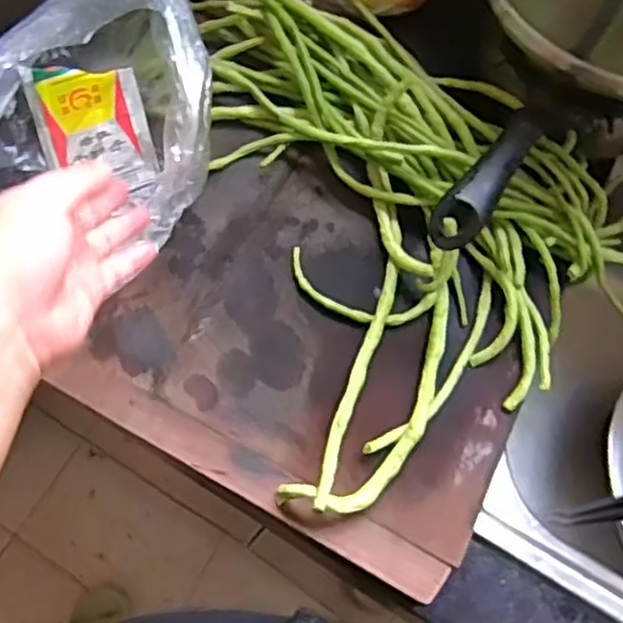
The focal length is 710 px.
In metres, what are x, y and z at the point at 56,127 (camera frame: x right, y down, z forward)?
(-0.184, -0.133, 0.492)

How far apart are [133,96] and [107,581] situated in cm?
94.0

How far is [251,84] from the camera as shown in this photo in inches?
22.53

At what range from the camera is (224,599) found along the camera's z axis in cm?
124.2

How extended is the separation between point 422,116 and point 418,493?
0.286 m

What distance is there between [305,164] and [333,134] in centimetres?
4.4

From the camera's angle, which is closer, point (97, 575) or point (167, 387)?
point (167, 387)

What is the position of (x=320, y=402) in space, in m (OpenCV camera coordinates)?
(0.005, 0.063, 0.511)

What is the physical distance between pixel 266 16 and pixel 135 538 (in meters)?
0.960

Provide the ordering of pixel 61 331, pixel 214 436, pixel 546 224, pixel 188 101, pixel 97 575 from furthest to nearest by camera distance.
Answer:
1. pixel 97 575
2. pixel 546 224
3. pixel 214 436
4. pixel 188 101
5. pixel 61 331

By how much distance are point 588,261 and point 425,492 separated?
0.689 feet

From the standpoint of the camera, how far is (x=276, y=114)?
57.4cm

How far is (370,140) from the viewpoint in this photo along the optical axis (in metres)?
0.549

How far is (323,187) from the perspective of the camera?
0.582 m

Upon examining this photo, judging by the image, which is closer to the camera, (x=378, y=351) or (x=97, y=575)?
(x=378, y=351)

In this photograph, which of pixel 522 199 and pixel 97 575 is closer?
pixel 522 199

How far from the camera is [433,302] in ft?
1.773

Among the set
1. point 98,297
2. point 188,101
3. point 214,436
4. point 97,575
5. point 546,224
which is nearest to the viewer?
point 98,297

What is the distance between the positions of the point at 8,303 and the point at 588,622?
16.93 inches

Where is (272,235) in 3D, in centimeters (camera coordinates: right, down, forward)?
(-3.2, -6.0, 55.6)

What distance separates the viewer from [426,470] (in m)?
0.504

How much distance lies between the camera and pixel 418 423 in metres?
0.503

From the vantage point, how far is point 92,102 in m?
0.509
